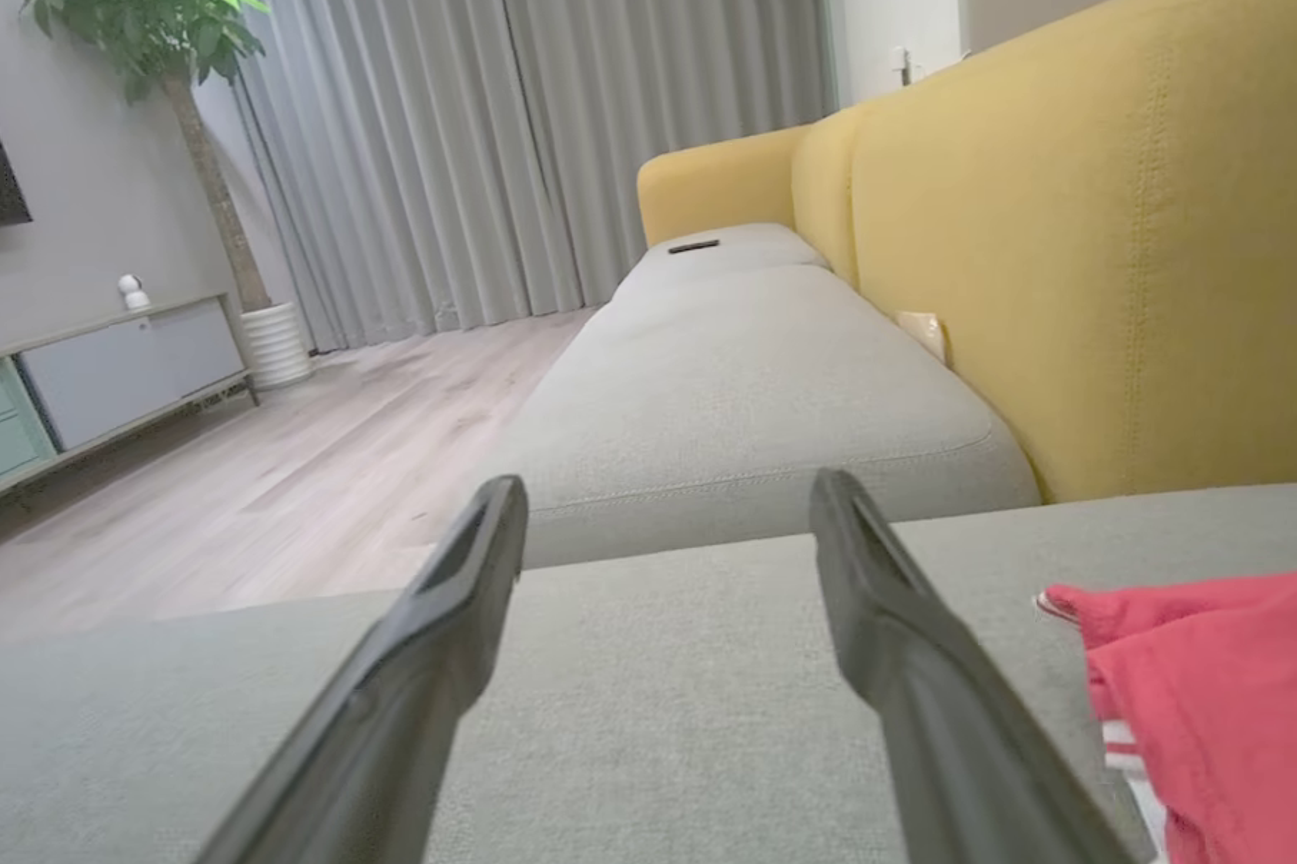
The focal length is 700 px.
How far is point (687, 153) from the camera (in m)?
2.887
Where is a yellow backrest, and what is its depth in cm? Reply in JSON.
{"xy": [1201, 198], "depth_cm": 46.3}
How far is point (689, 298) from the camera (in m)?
1.323
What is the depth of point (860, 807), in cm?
24.0
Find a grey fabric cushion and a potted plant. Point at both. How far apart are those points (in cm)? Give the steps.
Grey fabric cushion: at (737, 379), depth ≈ 78.7 cm
Potted plant: at (152, 5), depth ≈ 277.9 cm
Difference across the image ≈ 274.3 cm
Depth difference = 277.9 - 78.7 = 199.2 cm
Distance = √(difference across the image² + depth difference²) = √(274.3² + 199.2²) = 339.0 cm
